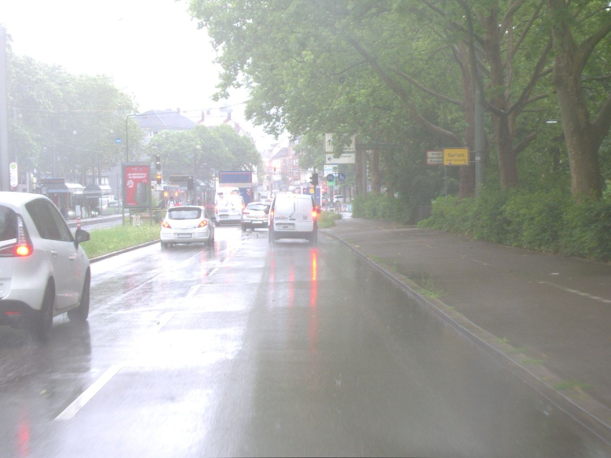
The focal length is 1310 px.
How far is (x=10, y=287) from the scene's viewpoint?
13289 mm

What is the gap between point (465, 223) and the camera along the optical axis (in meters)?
52.4

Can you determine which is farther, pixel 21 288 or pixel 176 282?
pixel 176 282

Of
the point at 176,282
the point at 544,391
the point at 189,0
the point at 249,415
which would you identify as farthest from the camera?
the point at 189,0

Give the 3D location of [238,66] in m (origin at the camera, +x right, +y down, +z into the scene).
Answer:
(-2.46, -5.86, 47.68)

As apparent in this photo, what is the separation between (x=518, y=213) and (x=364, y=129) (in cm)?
2916

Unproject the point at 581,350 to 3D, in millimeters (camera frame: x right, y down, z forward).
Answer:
(2687, 1177, 12720)

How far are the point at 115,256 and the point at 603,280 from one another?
1737cm

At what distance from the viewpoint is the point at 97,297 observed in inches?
650

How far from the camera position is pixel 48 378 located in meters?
13.5

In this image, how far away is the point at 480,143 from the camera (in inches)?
1836

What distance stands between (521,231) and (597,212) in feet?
29.5

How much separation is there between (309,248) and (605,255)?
19.5 m

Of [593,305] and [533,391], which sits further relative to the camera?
[593,305]

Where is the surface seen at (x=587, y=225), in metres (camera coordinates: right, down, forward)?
(6.17, -0.07, 28.55)

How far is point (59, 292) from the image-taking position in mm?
14008

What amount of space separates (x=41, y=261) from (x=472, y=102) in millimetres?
41516

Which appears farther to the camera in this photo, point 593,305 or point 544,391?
point 593,305

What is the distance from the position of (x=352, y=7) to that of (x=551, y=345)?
23007 millimetres

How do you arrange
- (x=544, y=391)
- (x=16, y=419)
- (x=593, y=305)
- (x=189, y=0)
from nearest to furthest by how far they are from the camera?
(x=544, y=391), (x=16, y=419), (x=593, y=305), (x=189, y=0)

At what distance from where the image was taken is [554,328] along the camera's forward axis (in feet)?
50.0

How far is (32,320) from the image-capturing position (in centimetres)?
1339

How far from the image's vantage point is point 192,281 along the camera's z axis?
44.2 m
